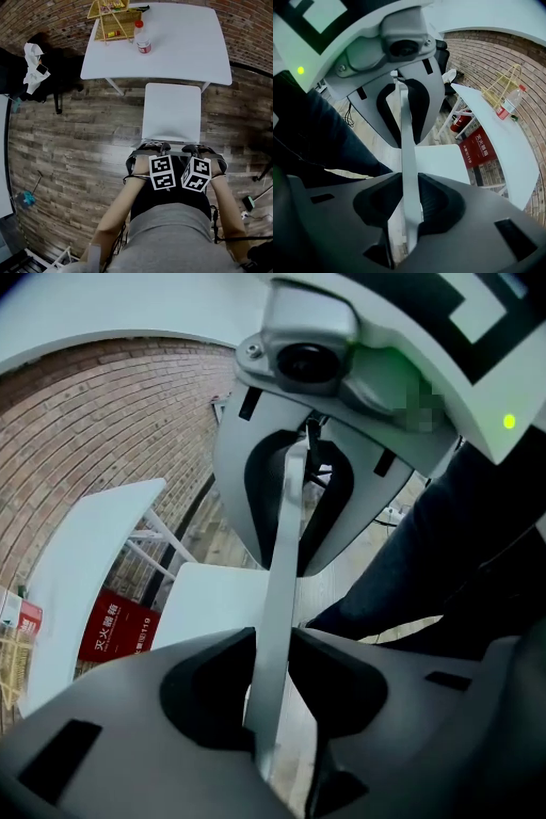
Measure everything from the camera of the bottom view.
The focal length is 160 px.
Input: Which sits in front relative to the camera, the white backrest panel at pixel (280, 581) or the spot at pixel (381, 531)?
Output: The white backrest panel at pixel (280, 581)
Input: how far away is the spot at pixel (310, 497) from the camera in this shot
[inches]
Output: 53.4 in
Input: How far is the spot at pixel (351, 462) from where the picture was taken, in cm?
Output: 8.2 cm
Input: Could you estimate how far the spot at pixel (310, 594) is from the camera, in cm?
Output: 90.2 cm
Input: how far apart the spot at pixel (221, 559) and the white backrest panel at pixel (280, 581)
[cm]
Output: 107.4 cm
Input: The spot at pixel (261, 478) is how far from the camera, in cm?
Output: 11.1 cm
